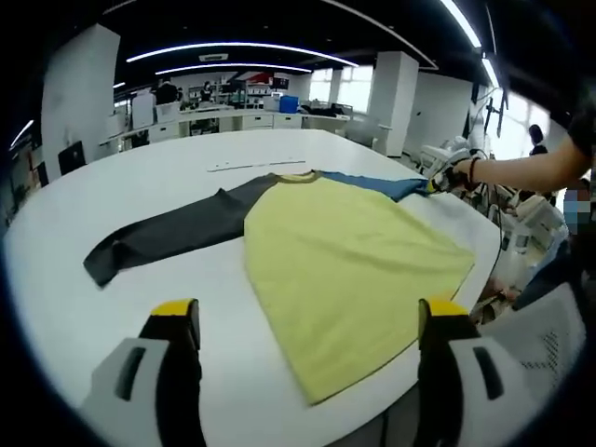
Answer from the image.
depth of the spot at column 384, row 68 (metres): 3.32
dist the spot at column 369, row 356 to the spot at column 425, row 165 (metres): 3.27
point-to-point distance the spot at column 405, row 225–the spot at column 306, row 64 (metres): 7.52
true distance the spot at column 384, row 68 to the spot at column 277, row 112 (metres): 3.09
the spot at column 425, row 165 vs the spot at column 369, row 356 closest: spot at column 369, row 356
